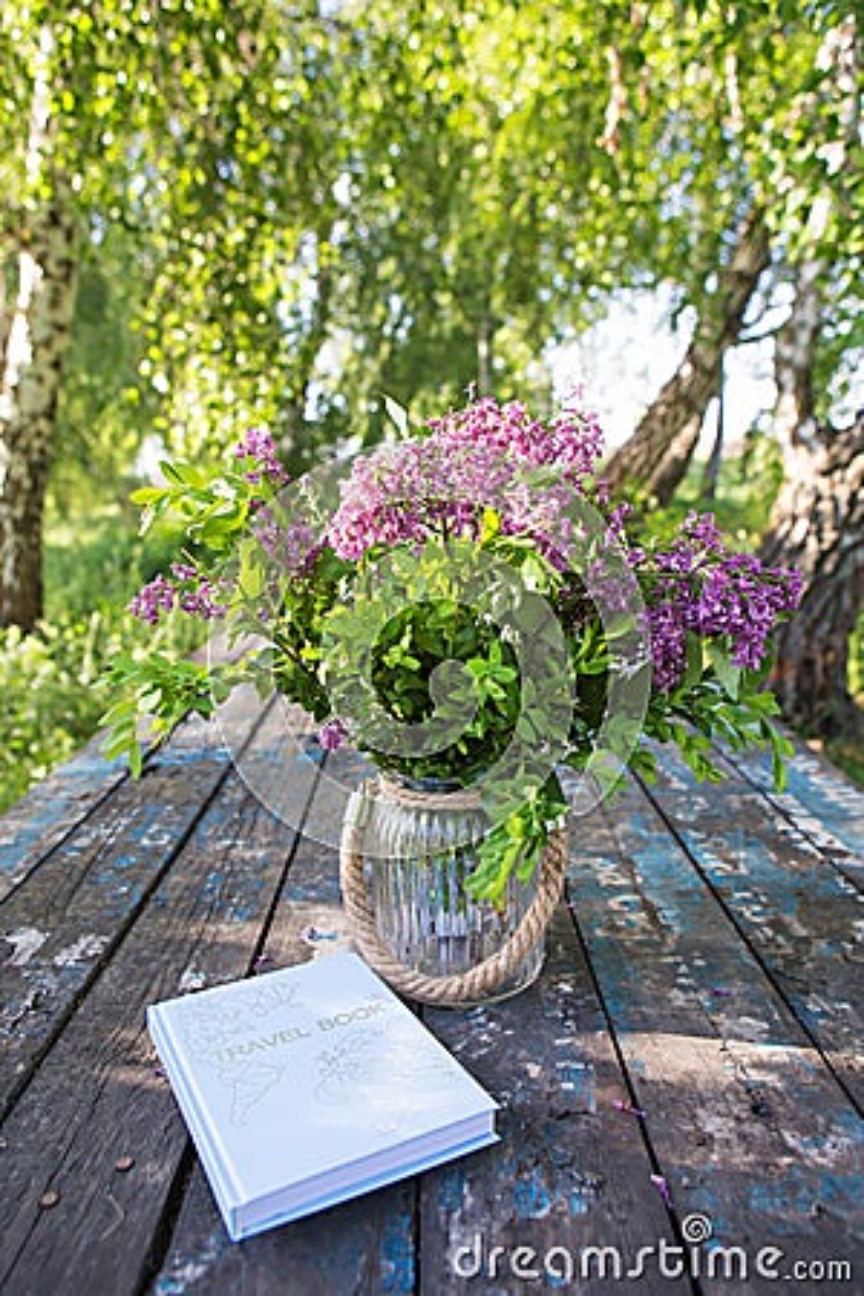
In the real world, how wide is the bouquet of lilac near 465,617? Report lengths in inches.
15.0
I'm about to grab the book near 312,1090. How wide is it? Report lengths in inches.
6.2
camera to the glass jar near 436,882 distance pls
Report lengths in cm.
111.6
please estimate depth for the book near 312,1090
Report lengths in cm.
98.3
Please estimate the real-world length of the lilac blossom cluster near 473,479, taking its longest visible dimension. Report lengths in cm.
17.0
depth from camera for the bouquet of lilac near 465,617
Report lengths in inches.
40.9
